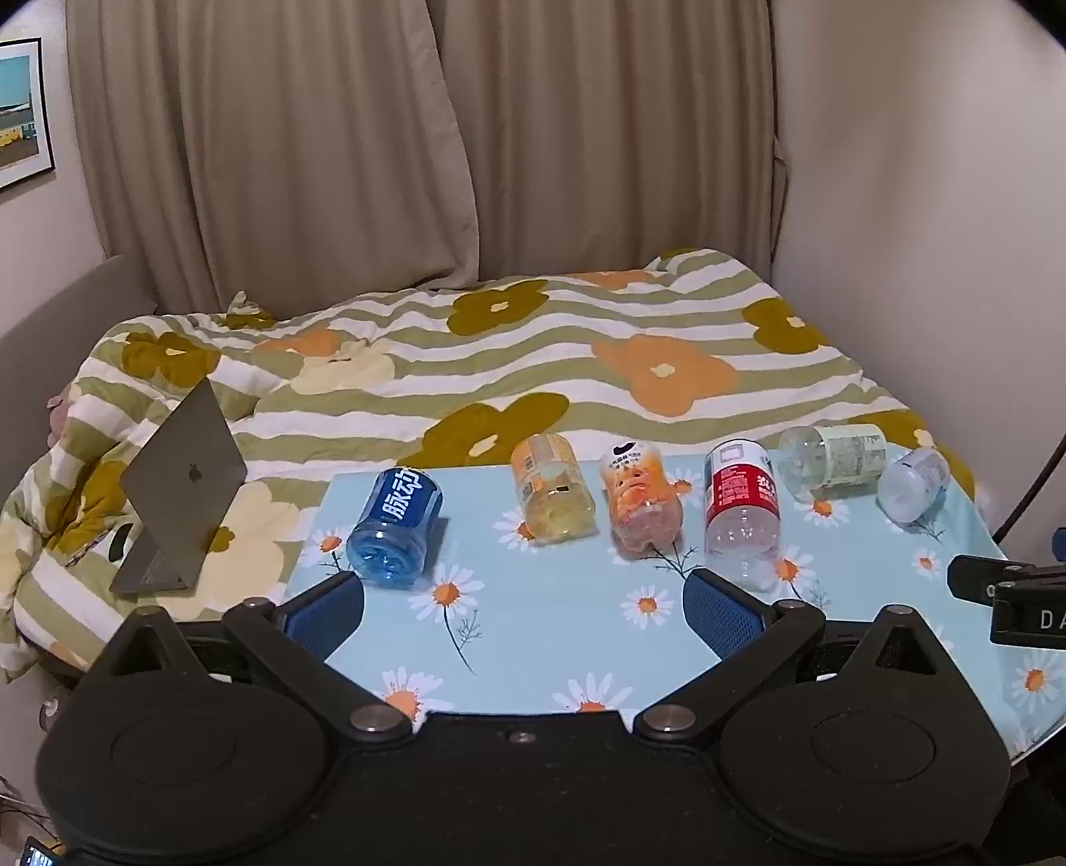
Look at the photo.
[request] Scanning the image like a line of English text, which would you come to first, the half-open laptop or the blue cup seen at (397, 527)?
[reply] the half-open laptop
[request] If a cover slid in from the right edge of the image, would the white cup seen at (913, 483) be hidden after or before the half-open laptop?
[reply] before
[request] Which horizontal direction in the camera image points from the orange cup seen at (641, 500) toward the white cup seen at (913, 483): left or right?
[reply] right
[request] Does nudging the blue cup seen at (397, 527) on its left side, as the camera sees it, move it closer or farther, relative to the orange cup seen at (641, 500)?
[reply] closer
